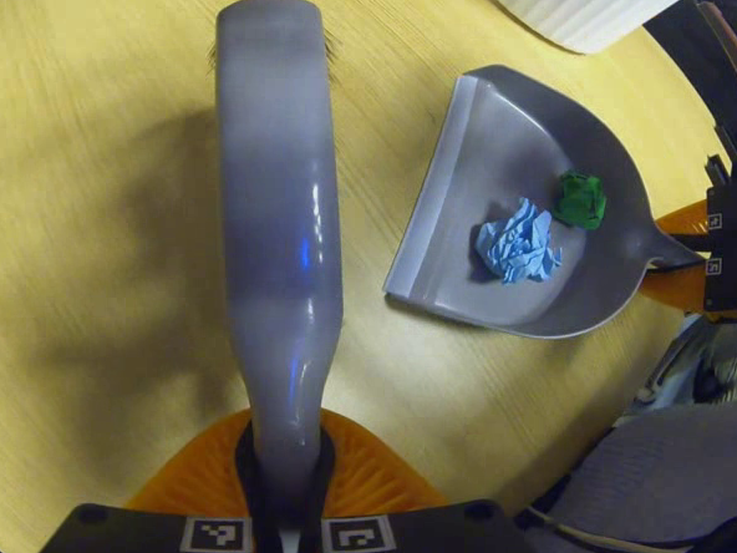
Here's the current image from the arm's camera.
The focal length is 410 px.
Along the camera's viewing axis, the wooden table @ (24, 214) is 16.4 cm out.
